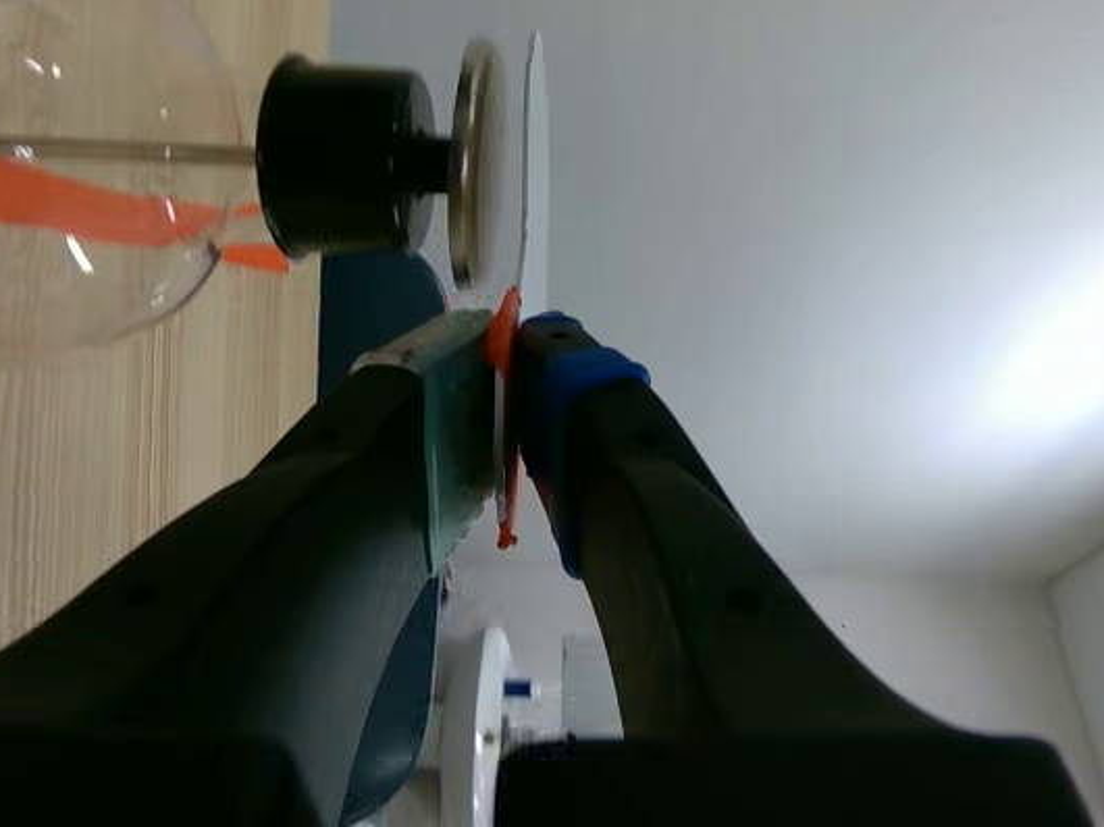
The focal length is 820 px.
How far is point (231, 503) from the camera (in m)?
0.074
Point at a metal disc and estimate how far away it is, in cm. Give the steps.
Position in the image: (481, 90)
Edge pixels: (468, 288), (482, 41)
Span in the image = √((482 - 468)² + (288 - 41)²) = 247 px
Physical span ≈ 4.3 cm
Distance from the camera = focal length × physical span / span in the image = 820 × 4.3 / 247 = 14.3 cm
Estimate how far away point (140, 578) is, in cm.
6.4
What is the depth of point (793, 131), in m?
1.247
